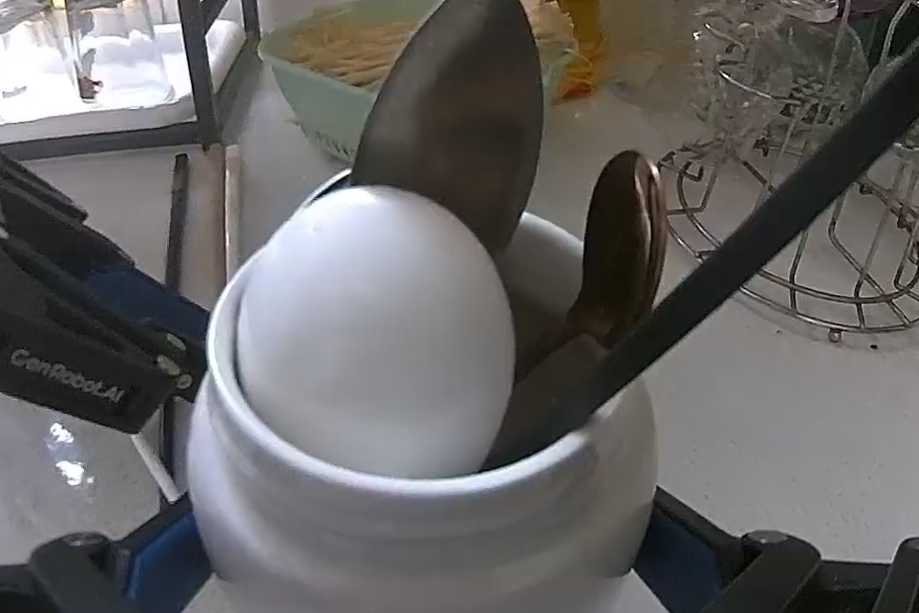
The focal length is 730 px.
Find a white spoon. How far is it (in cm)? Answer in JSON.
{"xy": [379, 329], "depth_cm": 9.0}
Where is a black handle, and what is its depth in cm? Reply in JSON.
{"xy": [911, 68], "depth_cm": 5.1}
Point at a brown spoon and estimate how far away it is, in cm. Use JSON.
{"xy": [626, 240], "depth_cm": 9.8}
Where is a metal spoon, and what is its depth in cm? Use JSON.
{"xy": [468, 91], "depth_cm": 9.5}
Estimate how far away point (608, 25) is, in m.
0.43
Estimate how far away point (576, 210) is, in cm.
35.1
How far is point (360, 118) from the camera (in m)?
0.32
